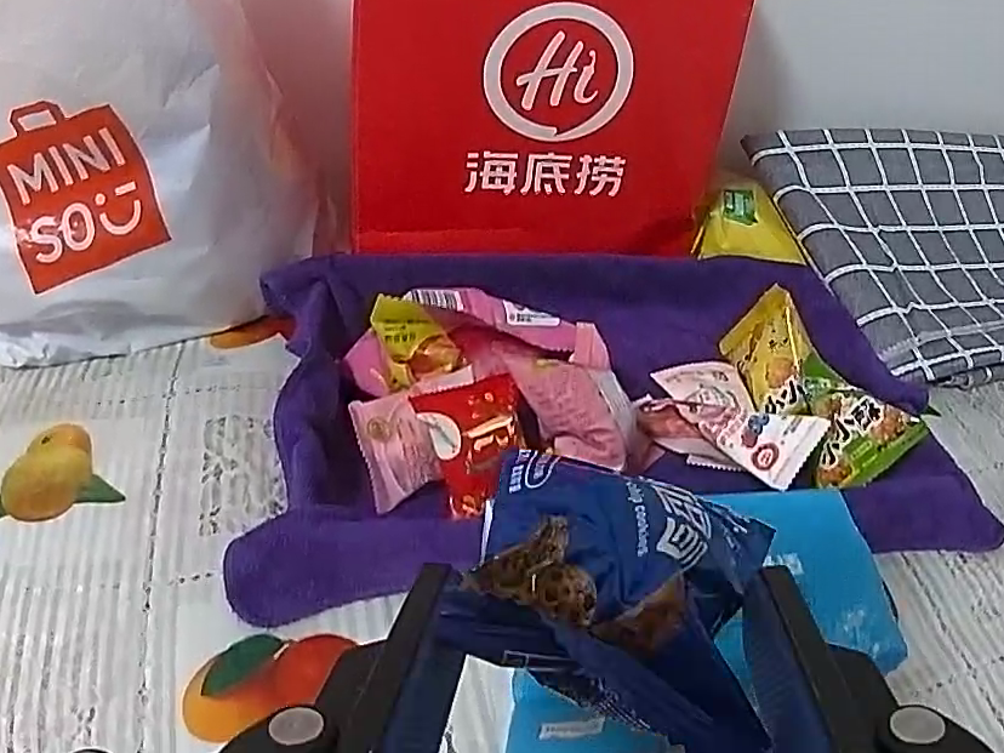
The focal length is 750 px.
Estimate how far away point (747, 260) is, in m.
0.501
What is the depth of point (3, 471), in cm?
29.6
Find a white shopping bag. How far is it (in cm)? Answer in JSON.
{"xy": [80, 141], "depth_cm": 28.4}
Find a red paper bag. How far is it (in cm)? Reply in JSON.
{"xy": [552, 26], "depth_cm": 36.3}
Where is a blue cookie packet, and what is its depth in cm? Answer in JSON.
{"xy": [605, 583], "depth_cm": 11.3}
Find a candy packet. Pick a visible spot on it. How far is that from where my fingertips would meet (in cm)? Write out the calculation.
Where the fingertips would meet: pixel (599, 588), depth ~ 13.1 cm
Candy packet: pixel (471, 425), depth ~ 31.5 cm
Ahead = object depth - fingertip depth = 31.5 - 13.1 = 18.4 cm
Right of the fingertips ~ -5.5 cm
Down from the fingertips ~ -2.2 cm
Straight-line distance = sqrt(ahead**2 + right**2 + down**2) = sqrt(18.4**2 + (-5.5)**2 + (-2.2)**2) = 19.3 cm
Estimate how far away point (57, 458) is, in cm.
31.0
